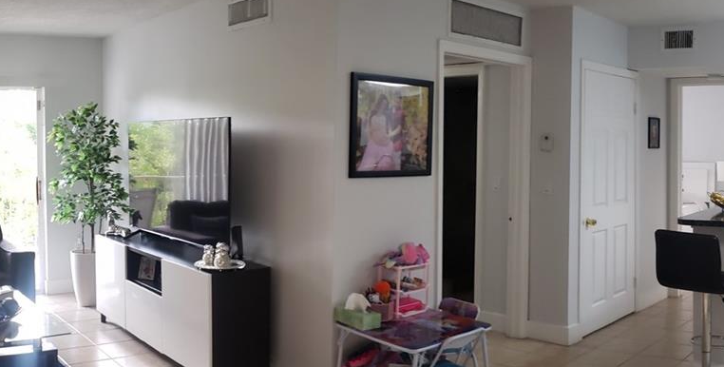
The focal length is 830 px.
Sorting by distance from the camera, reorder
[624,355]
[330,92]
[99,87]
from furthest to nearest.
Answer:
[99,87]
[624,355]
[330,92]

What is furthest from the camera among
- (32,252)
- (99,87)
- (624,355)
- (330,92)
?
(99,87)

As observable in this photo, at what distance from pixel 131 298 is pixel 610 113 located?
3598 millimetres

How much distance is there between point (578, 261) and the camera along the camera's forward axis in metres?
5.56

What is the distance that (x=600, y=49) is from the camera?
579 centimetres

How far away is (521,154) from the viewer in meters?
5.64

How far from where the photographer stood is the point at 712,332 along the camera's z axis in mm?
4694

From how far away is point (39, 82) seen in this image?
7525 mm

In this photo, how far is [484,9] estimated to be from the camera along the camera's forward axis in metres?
5.13

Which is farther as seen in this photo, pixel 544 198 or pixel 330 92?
pixel 544 198

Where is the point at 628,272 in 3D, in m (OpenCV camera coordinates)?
(2.09, 0.70, 6.40)

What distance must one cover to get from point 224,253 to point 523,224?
209 centimetres

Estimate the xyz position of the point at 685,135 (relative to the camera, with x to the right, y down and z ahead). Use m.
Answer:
(3.31, -0.49, 8.41)

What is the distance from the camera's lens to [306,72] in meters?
4.47

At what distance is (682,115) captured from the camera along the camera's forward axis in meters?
7.61

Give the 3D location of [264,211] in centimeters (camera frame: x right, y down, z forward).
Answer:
(-57, 17, 491)

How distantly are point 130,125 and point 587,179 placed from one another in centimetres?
334

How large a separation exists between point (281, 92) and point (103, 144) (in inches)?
104

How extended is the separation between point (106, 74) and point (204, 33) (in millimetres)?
2420

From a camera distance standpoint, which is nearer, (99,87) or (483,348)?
(483,348)

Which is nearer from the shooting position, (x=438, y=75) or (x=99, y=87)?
(x=438, y=75)

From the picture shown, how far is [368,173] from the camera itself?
14.5ft

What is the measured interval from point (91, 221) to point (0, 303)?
86.4 inches
